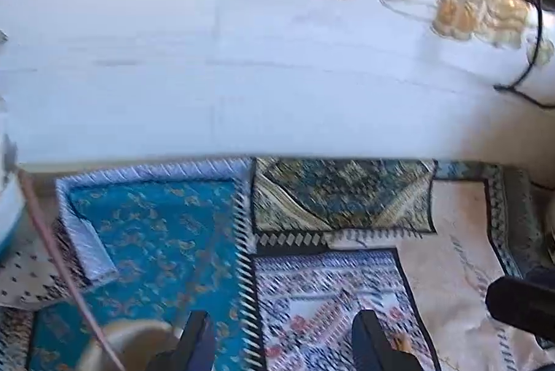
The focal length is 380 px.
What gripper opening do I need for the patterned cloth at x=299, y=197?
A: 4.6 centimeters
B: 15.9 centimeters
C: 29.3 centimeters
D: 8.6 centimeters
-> D
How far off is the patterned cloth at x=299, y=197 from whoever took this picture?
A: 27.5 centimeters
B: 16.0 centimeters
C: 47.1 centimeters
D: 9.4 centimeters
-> C
